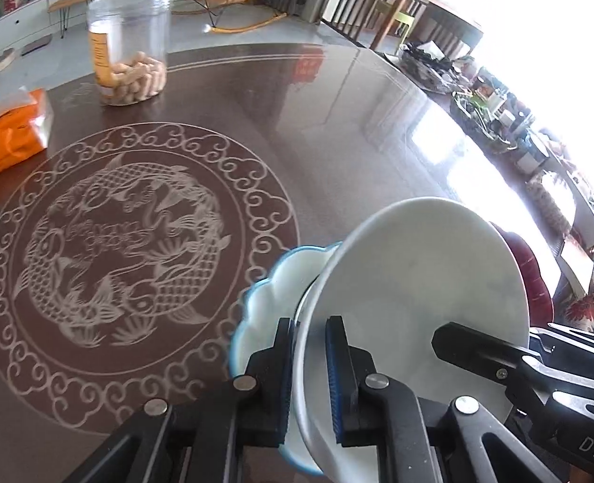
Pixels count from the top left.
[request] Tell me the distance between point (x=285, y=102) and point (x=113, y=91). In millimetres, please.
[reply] 249
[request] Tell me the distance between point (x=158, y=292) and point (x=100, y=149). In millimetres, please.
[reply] 199
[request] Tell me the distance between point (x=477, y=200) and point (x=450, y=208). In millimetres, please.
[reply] 401
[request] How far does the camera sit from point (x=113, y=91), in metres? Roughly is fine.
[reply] 0.29
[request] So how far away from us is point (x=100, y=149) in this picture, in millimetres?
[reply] 276
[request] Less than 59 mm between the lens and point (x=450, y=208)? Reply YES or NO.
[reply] NO
